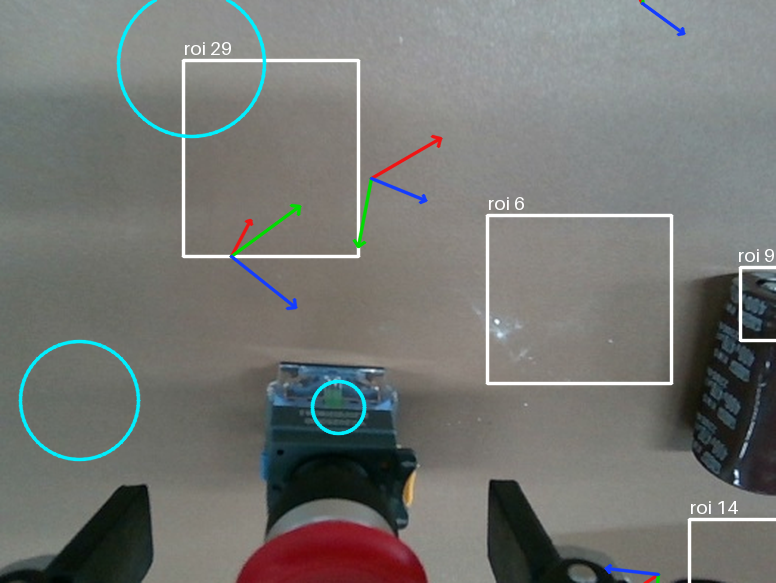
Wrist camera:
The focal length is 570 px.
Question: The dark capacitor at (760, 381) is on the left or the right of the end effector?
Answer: Right

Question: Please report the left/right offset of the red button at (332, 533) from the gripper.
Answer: Right: 0.6 centimetres

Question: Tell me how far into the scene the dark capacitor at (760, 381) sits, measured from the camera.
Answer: 16.0 centimetres

